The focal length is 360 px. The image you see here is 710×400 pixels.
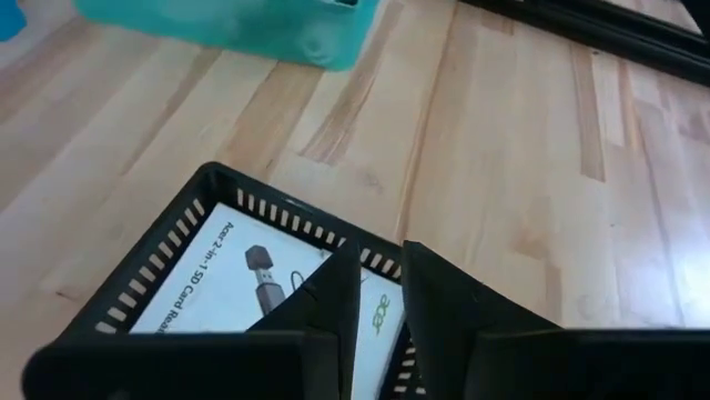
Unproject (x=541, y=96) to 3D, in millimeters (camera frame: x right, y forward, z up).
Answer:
(187, 354, 100)

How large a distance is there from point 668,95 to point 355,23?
0.364 meters

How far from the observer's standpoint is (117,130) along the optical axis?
0.831 ft

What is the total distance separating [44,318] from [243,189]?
0.125 meters

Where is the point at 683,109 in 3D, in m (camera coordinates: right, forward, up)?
(0.356, 0.384, 0.094)

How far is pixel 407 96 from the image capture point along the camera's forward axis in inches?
12.66

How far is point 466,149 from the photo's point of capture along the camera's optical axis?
0.302 meters

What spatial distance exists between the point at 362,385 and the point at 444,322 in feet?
0.381

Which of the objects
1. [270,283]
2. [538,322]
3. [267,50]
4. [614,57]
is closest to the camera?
[538,322]

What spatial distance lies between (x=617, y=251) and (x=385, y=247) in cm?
20.7

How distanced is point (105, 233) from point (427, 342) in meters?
0.214

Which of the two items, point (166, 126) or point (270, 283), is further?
point (166, 126)

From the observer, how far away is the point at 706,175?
33.8 cm

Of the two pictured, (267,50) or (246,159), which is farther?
(267,50)

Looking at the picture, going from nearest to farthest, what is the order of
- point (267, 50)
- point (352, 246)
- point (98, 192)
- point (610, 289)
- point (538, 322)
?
point (538, 322) < point (352, 246) < point (98, 192) < point (610, 289) < point (267, 50)

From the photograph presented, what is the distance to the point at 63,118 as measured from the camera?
9.85 inches

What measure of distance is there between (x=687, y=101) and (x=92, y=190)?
0.567 meters

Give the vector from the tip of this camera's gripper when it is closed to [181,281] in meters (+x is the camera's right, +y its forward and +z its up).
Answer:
(-0.095, 0.068, -0.023)

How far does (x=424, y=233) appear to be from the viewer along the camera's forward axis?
0.836ft

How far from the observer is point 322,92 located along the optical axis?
1.002 feet

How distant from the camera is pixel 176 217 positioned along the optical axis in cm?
18.1

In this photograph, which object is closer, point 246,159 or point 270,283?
point 270,283

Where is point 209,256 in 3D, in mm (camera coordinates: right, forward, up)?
(-74, 185, -30)

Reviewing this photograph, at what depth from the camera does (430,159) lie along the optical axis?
29.0 centimetres

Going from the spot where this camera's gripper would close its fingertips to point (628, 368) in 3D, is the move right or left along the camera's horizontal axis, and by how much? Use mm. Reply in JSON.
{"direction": "right", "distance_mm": 16}

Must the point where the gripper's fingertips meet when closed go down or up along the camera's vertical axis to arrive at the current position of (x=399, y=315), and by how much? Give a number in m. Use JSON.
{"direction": "down", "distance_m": 0.043}

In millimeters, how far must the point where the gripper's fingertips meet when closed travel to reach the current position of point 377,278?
90
